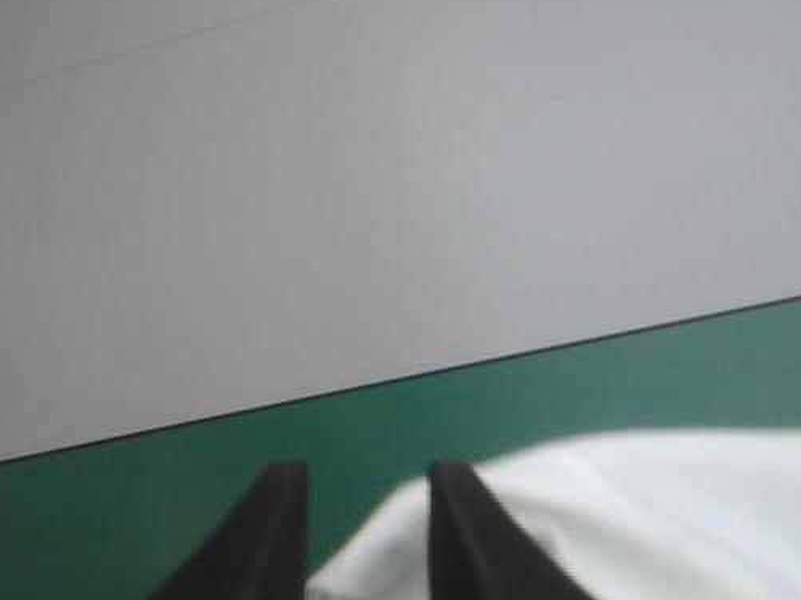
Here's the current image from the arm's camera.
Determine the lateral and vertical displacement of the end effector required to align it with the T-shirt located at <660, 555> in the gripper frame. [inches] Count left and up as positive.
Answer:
-4, -4
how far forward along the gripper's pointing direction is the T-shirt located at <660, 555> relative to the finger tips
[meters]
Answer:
0.13
